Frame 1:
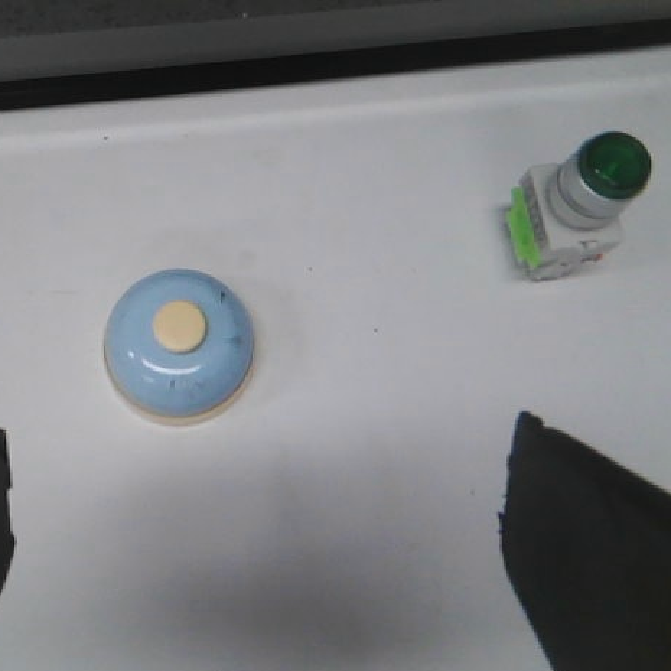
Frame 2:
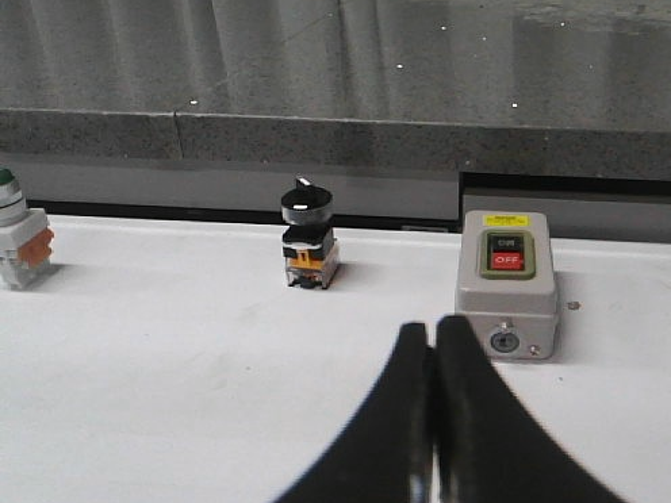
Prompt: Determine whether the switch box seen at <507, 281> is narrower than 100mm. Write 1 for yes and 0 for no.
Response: 1

